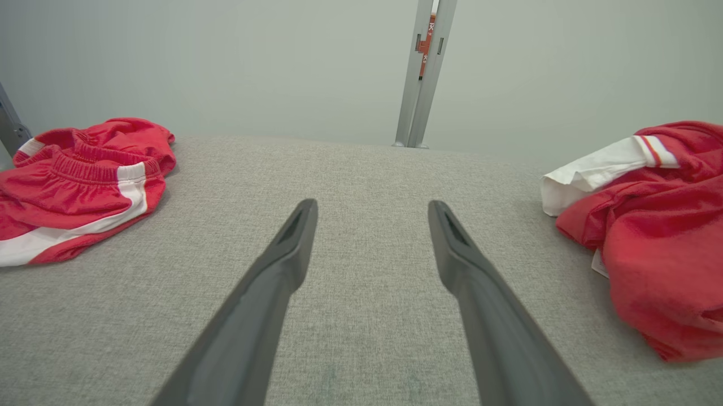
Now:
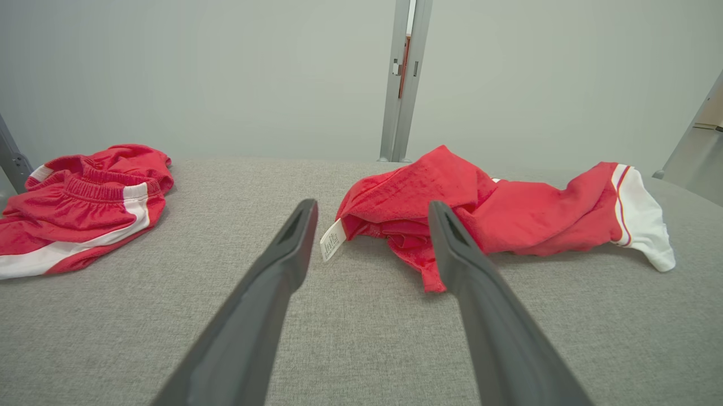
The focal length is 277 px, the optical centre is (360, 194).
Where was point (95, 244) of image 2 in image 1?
[85, 231]
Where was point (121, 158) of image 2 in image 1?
[118, 133]
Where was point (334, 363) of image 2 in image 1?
[358, 391]
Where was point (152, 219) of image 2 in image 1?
[150, 204]
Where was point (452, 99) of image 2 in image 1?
[478, 81]
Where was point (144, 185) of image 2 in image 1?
[142, 165]
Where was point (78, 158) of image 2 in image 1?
[70, 131]
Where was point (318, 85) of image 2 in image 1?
[334, 60]
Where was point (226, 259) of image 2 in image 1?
[232, 254]
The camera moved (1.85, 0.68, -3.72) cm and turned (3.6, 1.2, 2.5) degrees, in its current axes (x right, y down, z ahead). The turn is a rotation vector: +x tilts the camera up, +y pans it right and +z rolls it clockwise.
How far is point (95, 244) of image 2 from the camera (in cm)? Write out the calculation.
Same point in image 1: (85, 231)
Lens distortion: too large to triangulate
Estimated depth ≈ 23.8 cm
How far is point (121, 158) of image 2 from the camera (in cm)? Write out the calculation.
Same point in image 1: (118, 133)
Lens distortion: too large to triangulate
Estimated depth ≈ 33.4 cm
